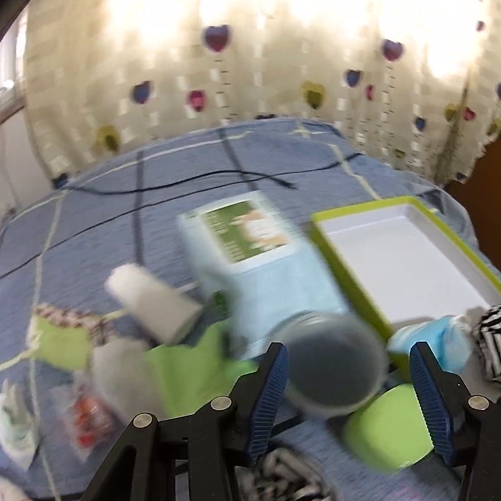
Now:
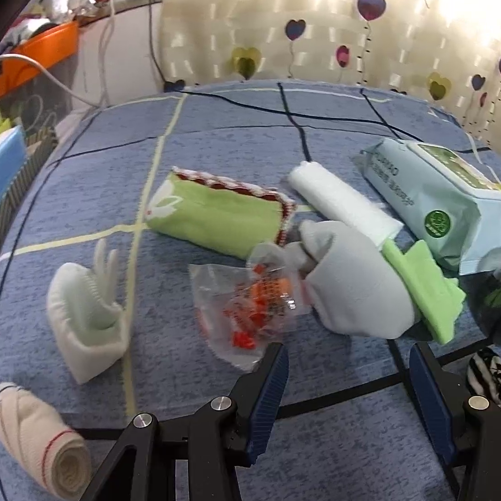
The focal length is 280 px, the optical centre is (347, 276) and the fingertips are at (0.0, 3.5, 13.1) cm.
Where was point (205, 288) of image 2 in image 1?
[61, 404]
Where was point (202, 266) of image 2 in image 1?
[57, 388]
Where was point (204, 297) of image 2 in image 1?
[62, 411]
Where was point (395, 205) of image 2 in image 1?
[200, 283]
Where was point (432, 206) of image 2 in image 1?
[212, 288]
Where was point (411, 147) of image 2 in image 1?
[195, 222]
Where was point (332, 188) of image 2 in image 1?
[133, 291]
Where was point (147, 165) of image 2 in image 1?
[32, 288]
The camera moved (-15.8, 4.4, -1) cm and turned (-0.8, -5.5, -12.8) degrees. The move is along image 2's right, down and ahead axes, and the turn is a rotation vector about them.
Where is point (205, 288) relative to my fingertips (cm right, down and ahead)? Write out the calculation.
Same point in image 1: (61, 404)
Lens distortion: too large to triangulate
Depth by eye ≈ 15.0 cm
Right of the camera ≈ -8.4 cm
Down from the camera ≈ 0.7 cm
Offset = (right, down, depth) - fingertips = (-8.4, 0.7, 15.0) - (0.0, 3.5, 13.1) = (-8.4, -2.8, 1.9) cm
Is that point where the fingertips would close? no
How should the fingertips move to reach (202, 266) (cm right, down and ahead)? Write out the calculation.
Same point in image 1: (57, 388)
Lens distortion: too large to triangulate
Depth by eye ≈ 15.7 cm
Right of the camera ≈ -8.9 cm
Down from the camera ≈ -0.6 cm
Offset = (right, down, depth) - fingertips = (-8.9, -0.6, 15.7) - (0.0, 3.5, 13.1) = (-8.9, -4.1, 2.6) cm
Is that point where the fingertips would close? no
